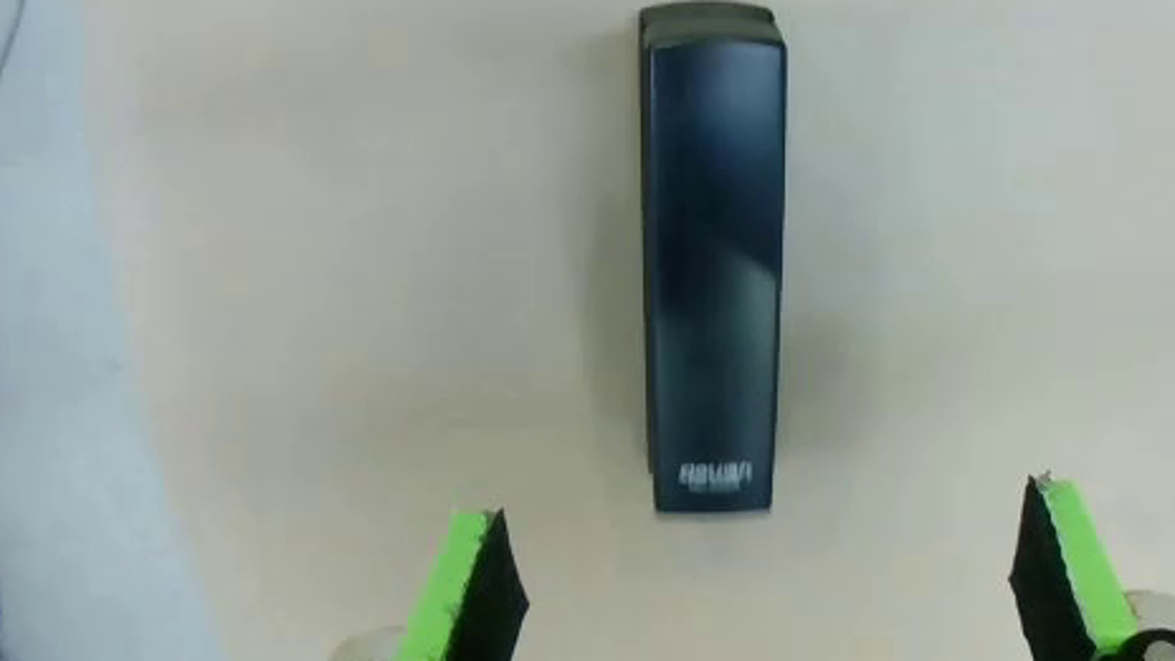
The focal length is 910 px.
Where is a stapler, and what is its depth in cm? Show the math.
Position in the image: (712, 259)
Edges: (644, 258), (781, 258)
Apparent size = 781 - 644 = 137 px
Real size ≈ 2.8 cm
Depth = focal length × real size / apparent size = 910 × 2.8 / 137 = 18.6 cm
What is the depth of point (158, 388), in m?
0.23
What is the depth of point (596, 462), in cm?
24.3
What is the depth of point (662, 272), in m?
0.18
